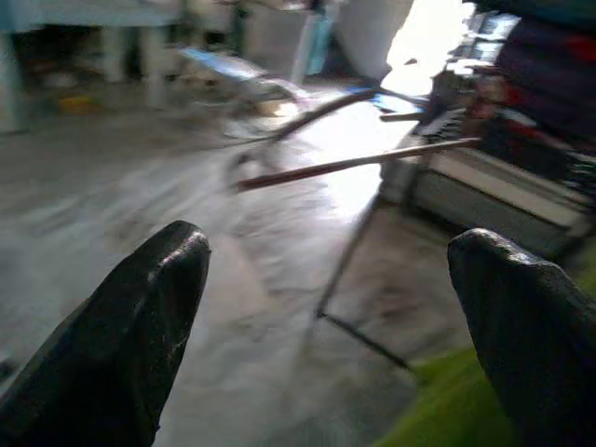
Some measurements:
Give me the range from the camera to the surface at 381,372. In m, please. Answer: 0.903m
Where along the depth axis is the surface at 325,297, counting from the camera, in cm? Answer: 94.5cm
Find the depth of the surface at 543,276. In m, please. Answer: 0.071m
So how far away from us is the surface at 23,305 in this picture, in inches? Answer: 33.3in
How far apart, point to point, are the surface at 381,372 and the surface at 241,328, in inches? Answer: 13.9in
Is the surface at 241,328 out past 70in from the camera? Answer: No
